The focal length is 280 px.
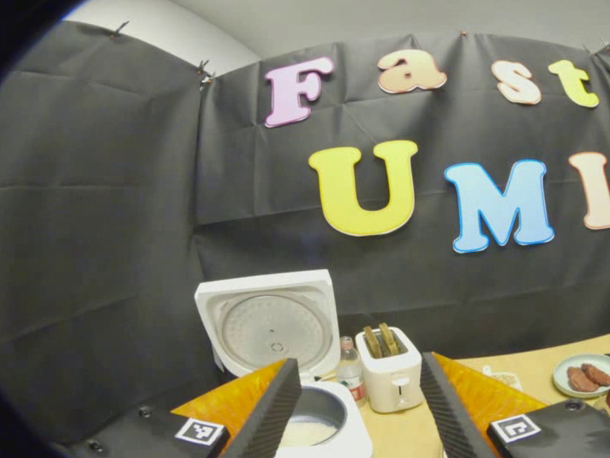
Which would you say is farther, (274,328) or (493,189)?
(493,189)

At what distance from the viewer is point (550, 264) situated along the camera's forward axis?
24.95 inches

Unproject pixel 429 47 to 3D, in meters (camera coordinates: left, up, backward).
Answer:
(-0.446, 0.851, -0.790)

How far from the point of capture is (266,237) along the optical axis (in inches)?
39.56

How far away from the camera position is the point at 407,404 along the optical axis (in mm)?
481

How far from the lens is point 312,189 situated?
953mm

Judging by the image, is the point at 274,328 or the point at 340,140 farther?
the point at 340,140

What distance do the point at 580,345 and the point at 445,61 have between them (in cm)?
123.1

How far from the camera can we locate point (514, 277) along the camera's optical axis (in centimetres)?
69.2

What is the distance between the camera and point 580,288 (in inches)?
22.33

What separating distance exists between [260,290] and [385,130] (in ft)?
2.413

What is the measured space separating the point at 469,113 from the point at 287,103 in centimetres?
70.7

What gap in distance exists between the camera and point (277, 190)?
3.277ft

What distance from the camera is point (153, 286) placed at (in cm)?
85.5

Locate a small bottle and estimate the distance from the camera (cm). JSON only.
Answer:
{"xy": [349, 368], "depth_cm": 58.3}

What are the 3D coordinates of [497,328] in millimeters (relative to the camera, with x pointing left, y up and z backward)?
(-645, -390, -709)

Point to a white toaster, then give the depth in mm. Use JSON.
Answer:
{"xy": [390, 366], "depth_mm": 501}

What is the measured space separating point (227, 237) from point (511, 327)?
1133mm
